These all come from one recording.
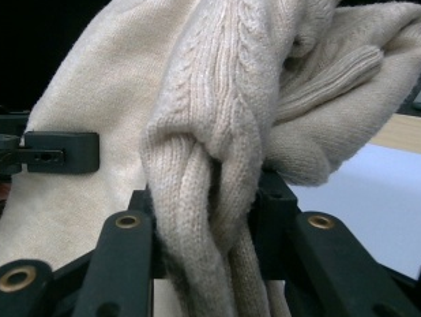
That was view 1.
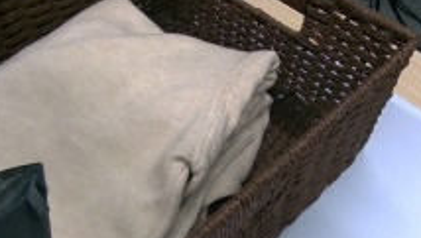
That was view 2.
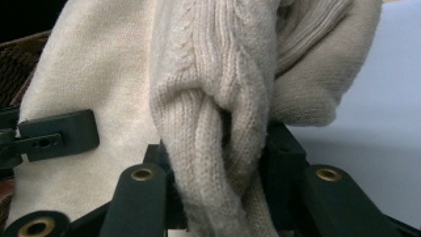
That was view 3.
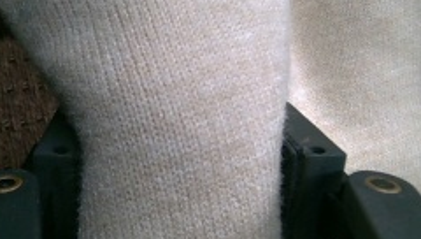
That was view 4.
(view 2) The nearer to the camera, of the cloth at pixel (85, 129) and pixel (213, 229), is pixel (213, 229).
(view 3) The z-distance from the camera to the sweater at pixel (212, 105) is 7.7cm.
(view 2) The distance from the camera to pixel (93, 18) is 37.5cm.
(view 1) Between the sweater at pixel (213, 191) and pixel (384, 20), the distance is 8.1cm.
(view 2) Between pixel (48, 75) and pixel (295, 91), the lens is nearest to pixel (48, 75).
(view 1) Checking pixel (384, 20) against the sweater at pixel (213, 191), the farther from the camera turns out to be pixel (384, 20).
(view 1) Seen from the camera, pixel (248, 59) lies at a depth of 8.0cm.
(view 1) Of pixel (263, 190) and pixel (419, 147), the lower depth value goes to pixel (263, 190).
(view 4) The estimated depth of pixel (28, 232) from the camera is 5.7cm.
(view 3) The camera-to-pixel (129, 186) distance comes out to 6.7cm.
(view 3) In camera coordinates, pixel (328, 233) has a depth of 5.8cm.
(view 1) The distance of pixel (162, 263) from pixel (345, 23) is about 9.6cm.
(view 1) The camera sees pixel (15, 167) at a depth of 14.4cm.
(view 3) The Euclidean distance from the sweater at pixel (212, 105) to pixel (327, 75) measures 4.2cm.
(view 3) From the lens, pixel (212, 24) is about 7.7cm away.
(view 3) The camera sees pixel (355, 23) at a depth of 9.6cm.
